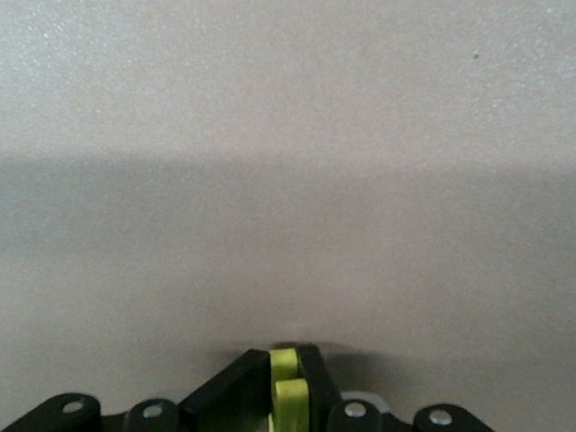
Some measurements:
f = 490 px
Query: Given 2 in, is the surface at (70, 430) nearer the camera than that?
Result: No
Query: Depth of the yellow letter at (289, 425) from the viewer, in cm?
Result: Maybe 13.4 cm.
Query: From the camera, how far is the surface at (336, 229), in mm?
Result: It's roughly 151 mm from the lens.
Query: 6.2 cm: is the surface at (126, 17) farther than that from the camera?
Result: Yes
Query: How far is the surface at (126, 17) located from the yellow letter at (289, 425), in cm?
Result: Close to 12.5 cm.
